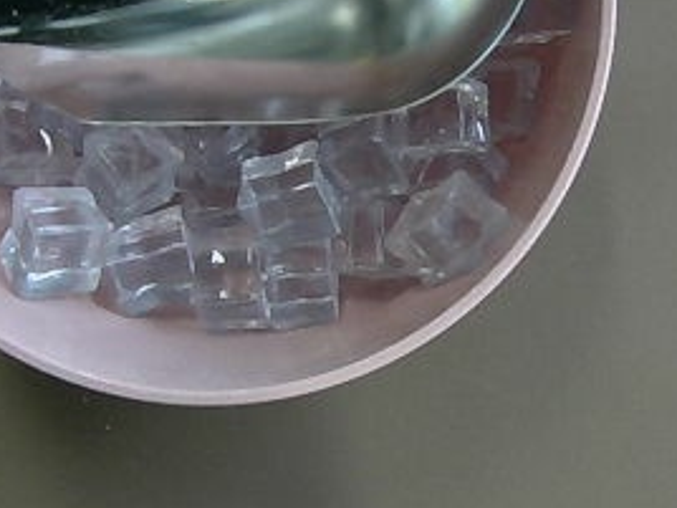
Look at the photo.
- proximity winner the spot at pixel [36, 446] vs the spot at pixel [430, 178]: the spot at pixel [430, 178]
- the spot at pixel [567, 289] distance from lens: 37 cm
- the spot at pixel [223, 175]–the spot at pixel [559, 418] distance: 13 cm
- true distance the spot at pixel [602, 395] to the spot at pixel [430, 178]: 10 cm
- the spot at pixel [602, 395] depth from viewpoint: 37 cm
